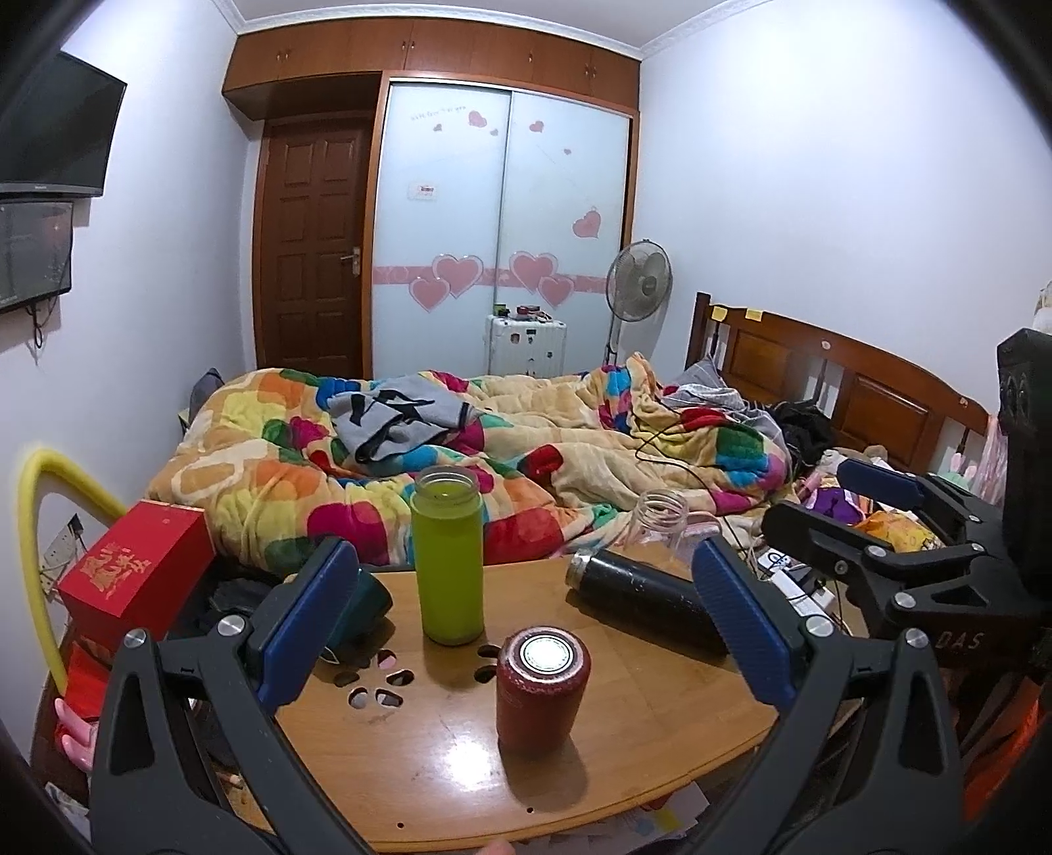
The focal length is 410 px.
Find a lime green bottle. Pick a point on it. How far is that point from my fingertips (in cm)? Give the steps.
Where the fingertips would meet: pixel (526, 531), depth ~ 13.1 cm
Lime green bottle: pixel (448, 556), depth ~ 32.1 cm
Forward = object depth - fingertip depth = 32.1 - 13.1 = 19.0 cm
Right of the fingertips ~ -6.5 cm
Down from the fingertips ~ 7.4 cm
Total distance = sqrt(forward**2 + right**2 + down**2) = sqrt(19.0**2 + (-6.5)**2 + 7.4**2) = 21.4 cm
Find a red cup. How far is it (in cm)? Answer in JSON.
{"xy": [540, 698], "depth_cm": 20.4}
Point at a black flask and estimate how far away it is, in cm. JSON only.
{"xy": [648, 603], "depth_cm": 37.8}
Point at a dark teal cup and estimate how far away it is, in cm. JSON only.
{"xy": [362, 605], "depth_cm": 33.0}
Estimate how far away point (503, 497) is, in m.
0.711
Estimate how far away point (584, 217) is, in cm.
215.8
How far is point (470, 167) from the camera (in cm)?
188.9
